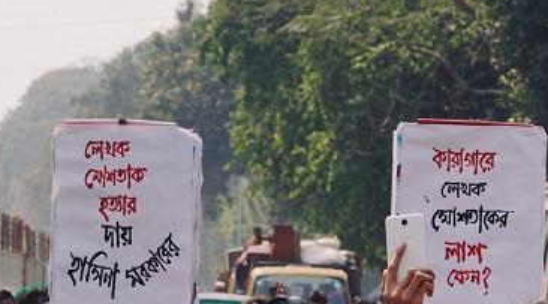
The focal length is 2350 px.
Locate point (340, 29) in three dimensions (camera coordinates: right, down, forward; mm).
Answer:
(1083, -1996, 38263)

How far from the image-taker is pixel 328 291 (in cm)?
2958

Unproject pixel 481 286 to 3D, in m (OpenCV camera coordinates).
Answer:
(0.76, 0.49, 8.60)

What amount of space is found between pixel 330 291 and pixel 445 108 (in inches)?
370

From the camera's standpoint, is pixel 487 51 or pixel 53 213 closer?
pixel 53 213

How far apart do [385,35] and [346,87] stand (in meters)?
1.69

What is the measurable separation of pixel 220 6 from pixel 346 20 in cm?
671

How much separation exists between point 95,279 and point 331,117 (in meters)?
31.3

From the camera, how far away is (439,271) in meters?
8.66

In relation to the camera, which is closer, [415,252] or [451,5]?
[415,252]

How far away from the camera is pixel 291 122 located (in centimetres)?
4453

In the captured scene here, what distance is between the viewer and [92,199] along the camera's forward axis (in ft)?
30.2

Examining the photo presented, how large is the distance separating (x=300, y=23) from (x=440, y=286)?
101 feet

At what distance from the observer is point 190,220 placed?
8971 millimetres

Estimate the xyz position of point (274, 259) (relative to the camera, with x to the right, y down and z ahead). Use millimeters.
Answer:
(12, 1709, 37295)

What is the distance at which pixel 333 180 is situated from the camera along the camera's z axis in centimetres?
4104

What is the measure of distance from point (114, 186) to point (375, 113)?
30.6m

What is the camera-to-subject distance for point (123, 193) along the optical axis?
9.08m

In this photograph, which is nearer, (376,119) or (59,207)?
(59,207)

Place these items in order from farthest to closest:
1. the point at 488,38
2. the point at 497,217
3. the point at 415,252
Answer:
the point at 488,38 > the point at 497,217 > the point at 415,252

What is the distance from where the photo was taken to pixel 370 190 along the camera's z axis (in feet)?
136

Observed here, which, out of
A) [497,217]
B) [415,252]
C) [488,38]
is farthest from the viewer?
[488,38]

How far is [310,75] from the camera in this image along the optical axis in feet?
132
